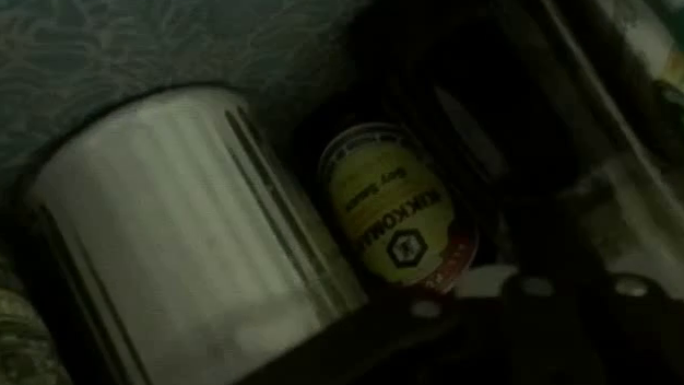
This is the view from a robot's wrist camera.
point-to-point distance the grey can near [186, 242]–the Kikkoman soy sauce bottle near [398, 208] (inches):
3.3
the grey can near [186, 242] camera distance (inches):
7.7
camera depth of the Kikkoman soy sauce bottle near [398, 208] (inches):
10.1
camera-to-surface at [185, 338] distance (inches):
7.6
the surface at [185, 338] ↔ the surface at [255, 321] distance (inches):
0.7
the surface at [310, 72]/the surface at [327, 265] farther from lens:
surface at [310, 72]
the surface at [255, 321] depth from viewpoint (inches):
7.6
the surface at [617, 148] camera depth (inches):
10.0
